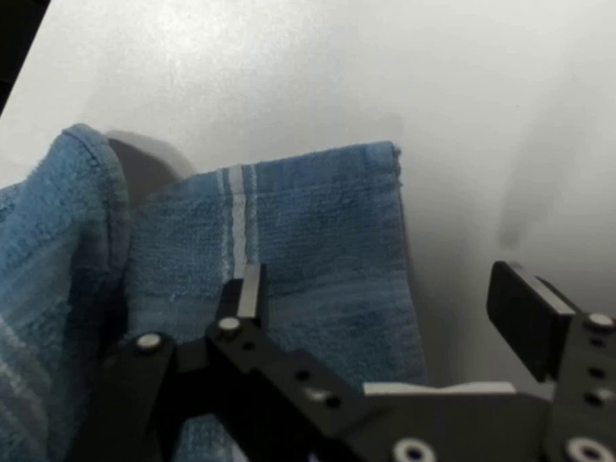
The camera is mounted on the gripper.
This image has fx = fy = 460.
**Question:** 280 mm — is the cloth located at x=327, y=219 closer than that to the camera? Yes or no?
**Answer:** Yes

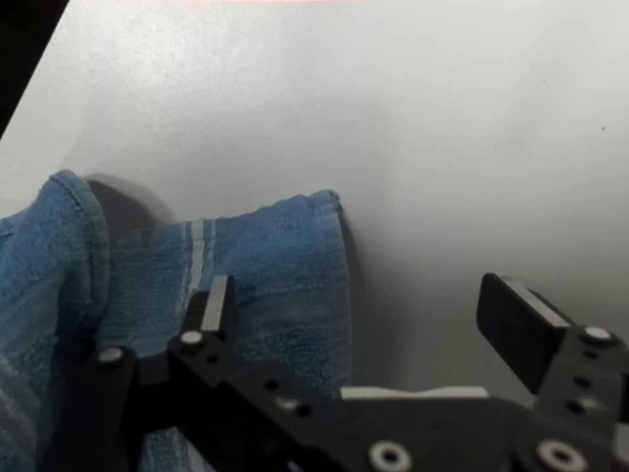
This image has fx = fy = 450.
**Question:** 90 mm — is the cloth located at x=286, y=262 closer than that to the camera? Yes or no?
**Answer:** No

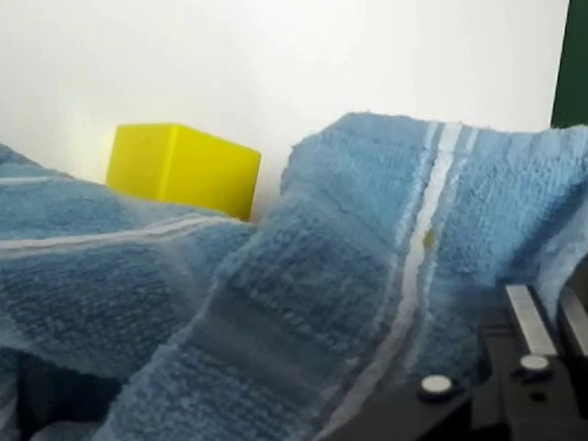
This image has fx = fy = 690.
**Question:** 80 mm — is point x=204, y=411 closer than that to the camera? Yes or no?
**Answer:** No

